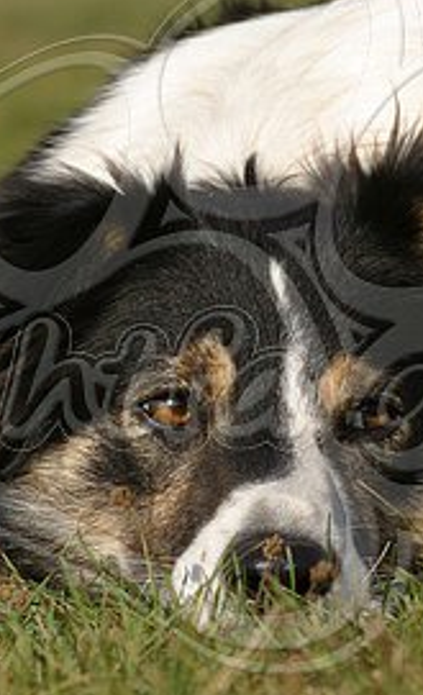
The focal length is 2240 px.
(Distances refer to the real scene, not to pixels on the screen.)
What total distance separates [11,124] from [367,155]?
11321 mm

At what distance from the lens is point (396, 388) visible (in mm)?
4969

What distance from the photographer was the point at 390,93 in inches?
219

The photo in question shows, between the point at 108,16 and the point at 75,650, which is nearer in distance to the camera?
the point at 75,650

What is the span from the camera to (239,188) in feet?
17.5

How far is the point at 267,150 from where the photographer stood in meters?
5.53

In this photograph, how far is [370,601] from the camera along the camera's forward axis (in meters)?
4.62

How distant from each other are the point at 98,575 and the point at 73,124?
5.64 ft

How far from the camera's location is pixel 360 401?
490 centimetres

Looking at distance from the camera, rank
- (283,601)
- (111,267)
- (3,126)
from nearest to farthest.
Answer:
(283,601) < (111,267) < (3,126)

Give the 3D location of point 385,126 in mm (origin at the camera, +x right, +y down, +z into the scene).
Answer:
(428, -541, 5494)

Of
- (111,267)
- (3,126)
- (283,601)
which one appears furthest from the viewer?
(3,126)

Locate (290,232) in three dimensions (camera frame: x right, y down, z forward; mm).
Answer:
(182, -264, 5128)

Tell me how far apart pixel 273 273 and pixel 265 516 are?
0.67 metres

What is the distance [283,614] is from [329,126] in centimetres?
158

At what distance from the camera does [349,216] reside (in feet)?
16.8

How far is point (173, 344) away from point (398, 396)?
0.52 metres

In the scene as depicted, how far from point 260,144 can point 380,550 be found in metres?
1.19

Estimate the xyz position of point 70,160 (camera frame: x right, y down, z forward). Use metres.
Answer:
(-0.38, -0.50, 6.01)

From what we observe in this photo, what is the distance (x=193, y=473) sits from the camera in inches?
195

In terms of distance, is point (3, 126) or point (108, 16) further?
point (108, 16)

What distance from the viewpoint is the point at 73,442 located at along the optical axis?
5304 millimetres
